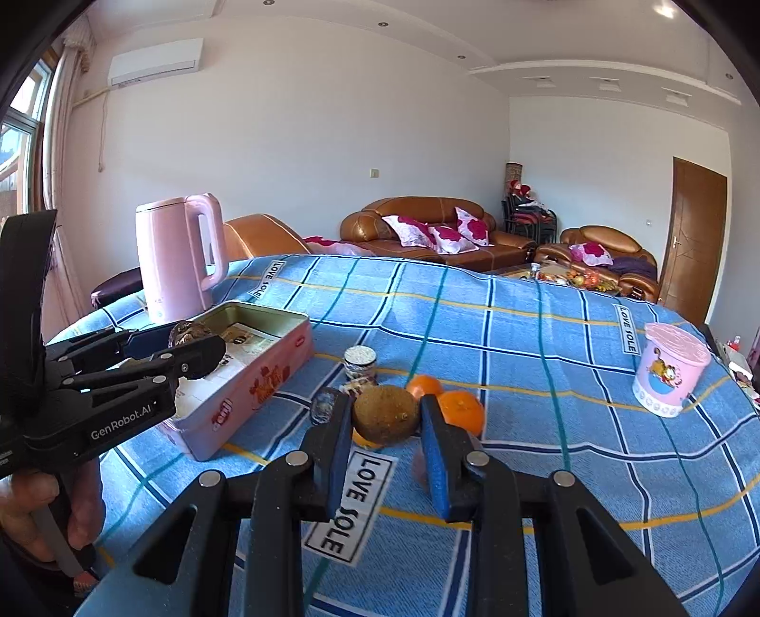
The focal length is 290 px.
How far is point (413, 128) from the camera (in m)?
2.646
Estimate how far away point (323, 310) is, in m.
0.447
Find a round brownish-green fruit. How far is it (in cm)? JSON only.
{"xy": [386, 414], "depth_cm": 10.5}
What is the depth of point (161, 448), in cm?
19.1
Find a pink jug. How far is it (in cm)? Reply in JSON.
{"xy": [170, 247], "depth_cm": 38.2}
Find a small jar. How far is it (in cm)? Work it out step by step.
Pixel: (360, 360)
Edge pixels: (343, 362), (376, 362)
Apparent size = 376 − 343 = 33 px
Physical size ≈ 3.3 cm
Depth = focal length × physical size ÷ apparent size = 290 × 3.3 ÷ 33 = 29.0 cm
